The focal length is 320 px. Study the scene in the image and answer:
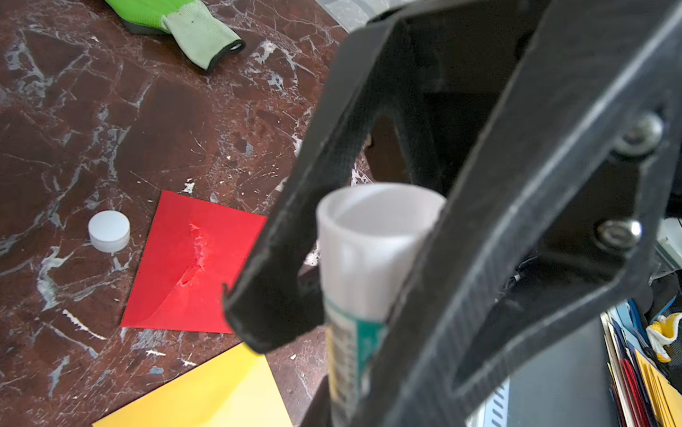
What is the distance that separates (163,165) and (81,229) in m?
0.079

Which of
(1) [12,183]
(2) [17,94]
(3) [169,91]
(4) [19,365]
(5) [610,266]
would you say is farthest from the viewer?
(3) [169,91]

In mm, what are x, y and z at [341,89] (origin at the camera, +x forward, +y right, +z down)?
(82, 1, -30)

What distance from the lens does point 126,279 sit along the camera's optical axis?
0.891 ft

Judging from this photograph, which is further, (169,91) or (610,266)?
(169,91)

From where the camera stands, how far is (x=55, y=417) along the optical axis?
0.225 m

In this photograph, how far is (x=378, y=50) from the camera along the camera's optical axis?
0.080 m

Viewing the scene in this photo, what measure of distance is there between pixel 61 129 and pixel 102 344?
0.169 m

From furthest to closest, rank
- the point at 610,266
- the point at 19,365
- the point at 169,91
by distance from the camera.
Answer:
the point at 169,91
the point at 19,365
the point at 610,266

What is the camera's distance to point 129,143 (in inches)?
12.44

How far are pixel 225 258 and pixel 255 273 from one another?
0.257 m

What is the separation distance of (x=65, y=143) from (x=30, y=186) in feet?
0.135

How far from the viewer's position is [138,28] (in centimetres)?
36.2

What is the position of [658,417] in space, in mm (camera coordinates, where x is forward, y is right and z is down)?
(432, 491, 296)

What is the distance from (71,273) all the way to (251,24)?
0.356 meters

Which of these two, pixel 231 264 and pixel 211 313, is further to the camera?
pixel 231 264

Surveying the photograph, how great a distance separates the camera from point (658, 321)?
58.6cm

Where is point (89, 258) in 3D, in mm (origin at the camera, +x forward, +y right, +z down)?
(267, -185, 31)

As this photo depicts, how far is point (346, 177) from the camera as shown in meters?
0.078

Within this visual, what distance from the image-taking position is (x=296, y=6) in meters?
0.528

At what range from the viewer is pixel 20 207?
0.860ft

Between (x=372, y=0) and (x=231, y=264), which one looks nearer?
(x=231, y=264)

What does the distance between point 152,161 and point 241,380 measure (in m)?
0.199
